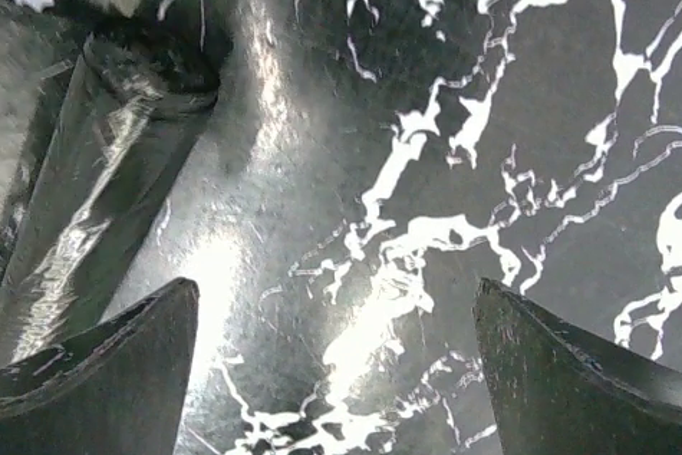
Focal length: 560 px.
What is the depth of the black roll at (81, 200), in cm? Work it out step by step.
True span ≈ 2.9 cm
Edges: (38, 182), (148, 228)
Apparent span = √((148 - 38)² + (228 - 182)²) = 119 px
Distance from the camera = focal length · true span / apparent span = 560 · 2.9 / 119 = 13.6 cm
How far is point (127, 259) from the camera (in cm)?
15.9
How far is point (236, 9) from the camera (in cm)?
14.1
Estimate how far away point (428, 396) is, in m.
0.24
